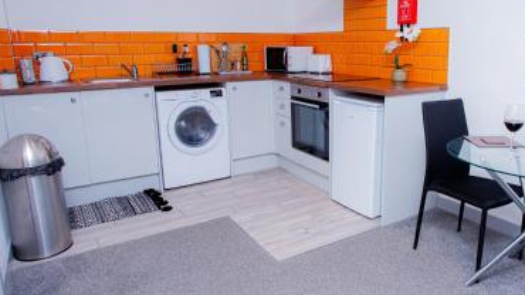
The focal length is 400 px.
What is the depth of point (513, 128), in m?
1.994
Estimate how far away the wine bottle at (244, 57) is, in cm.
438.5
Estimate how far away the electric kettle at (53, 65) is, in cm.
329.7
